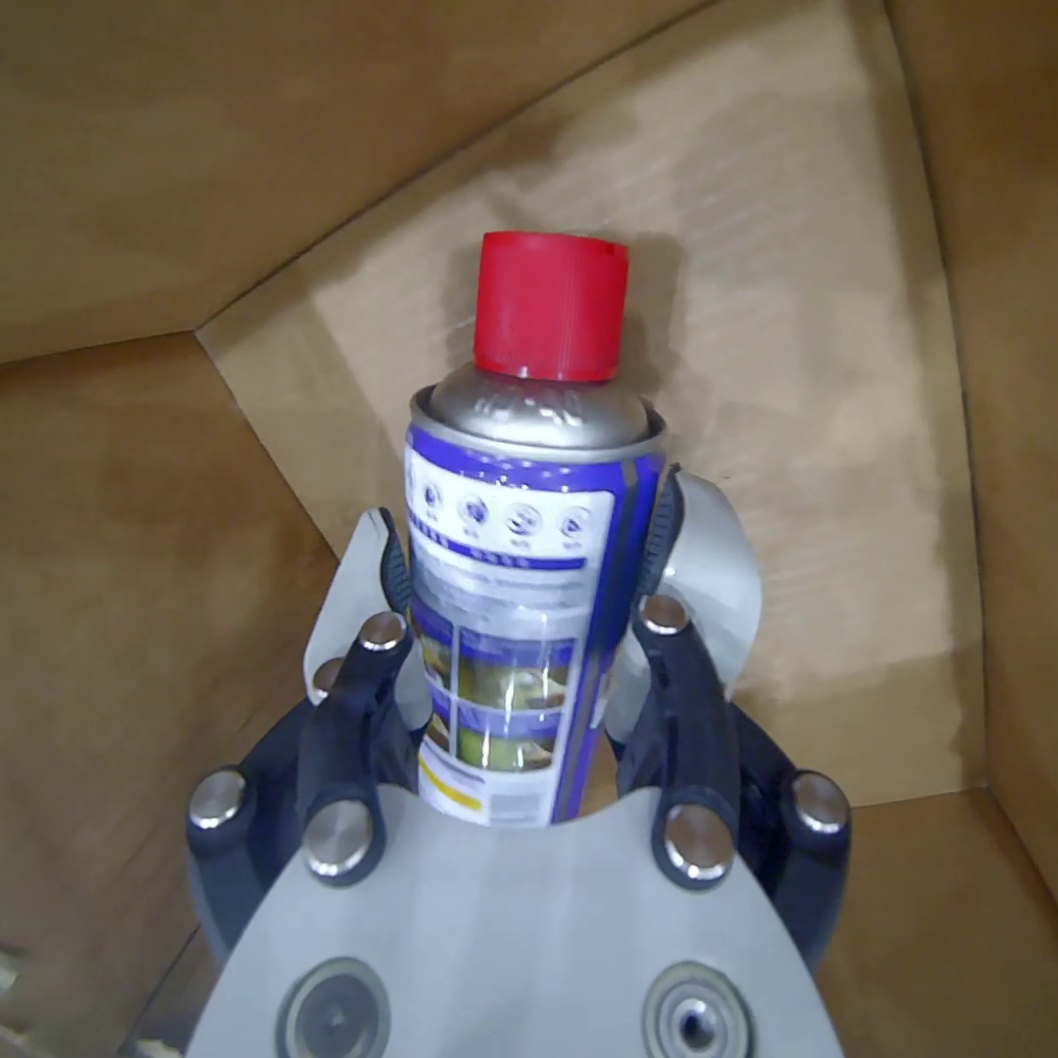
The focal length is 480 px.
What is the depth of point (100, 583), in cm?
11.7
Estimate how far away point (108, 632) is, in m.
0.116
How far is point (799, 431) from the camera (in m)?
0.140
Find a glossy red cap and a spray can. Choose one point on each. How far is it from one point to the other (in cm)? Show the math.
Glossy red cap: pixel (549, 296), depth ≈ 8.6 cm
Spray can: pixel (531, 461), depth ≈ 8.2 cm
Gap in the image plane ≈ 3.1 cm
Depth gap = 8.6 - 8.2 = 0.4 cm
Total distance = √(gap in the image plane² + depth gap²) = √(3.1² + 0.4²) = 3.1 cm
